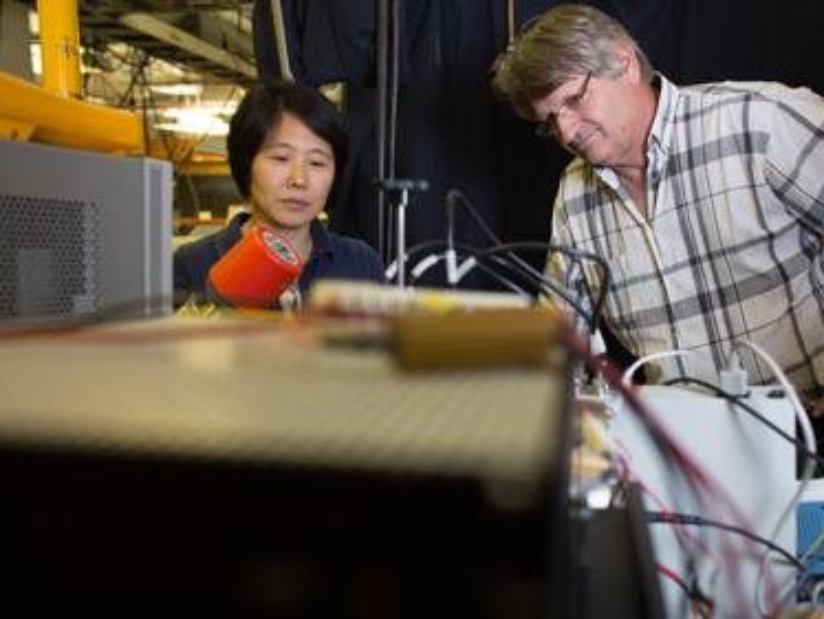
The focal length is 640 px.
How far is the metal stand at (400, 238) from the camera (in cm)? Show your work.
Opposite edges: (404, 178), (404, 285)
Physical size: about 14.6 cm
Apparent size = 285 - 178 = 107 px
Distance from the camera = focal length * physical size / apparent size = 640 * 14.6 / 107 = 87.3 cm
